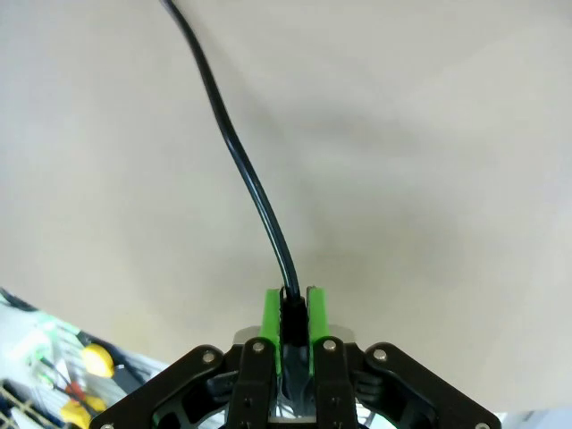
- Does the gap between the lens and the spot at <271, 315> exceed 0.07 m?
- yep
- What is the depth value of the spot at <82, 175>?
- That's 0.237 m.
- What distance separates the spot at <309, 180> from the camera?
- That's 0.211 m.
- how far between the spot at <271, 315> and the spot at <502, 148>
- Roughly 0.187 m.
